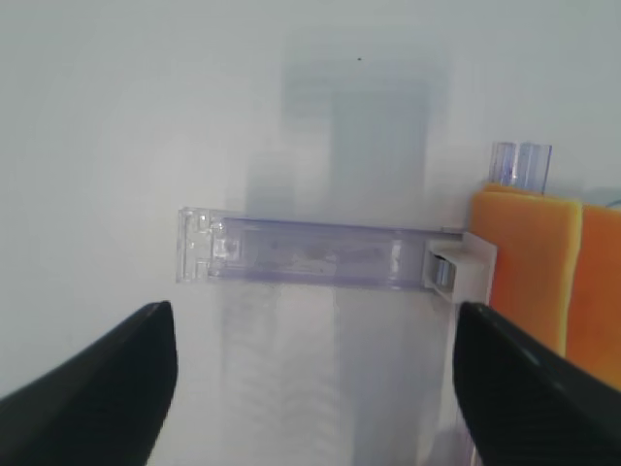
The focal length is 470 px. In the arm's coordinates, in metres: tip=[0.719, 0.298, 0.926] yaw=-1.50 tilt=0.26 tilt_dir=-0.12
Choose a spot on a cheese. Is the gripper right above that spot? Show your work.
Cheese: pixel (528, 263)
Where the gripper would land: (297, 232)
Error right in the image ≈ 0.089 m
Error up in the image ≈ -0.001 m
Image right, in the arm's axes = (cos(yaw), sin(yaw)) = (cos(-1.50), sin(-1.50)) = (0.071, -0.997)
Image up, in the arm's axes = (-sin(yaw), cos(yaw)) = (0.997, 0.071)
Move = error right * image right + error up * image up = 0.089 * (0.071, -0.997) + (-0.001) * (0.997, 0.071) = (0.005, -0.089) m
Goal = tip + move = (0.719, 0.298) + (0.005, -0.089) = (0.724, 0.209) m
Distance to move = sqrt(0.005^2 + (-0.089)^2) = 0.089 m
Lined up (within 0.02 m)? 0.089 >= 0.02, so no
